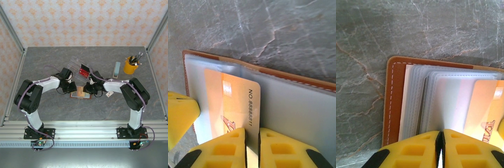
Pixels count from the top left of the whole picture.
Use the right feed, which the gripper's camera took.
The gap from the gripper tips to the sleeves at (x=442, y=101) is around 1 in.
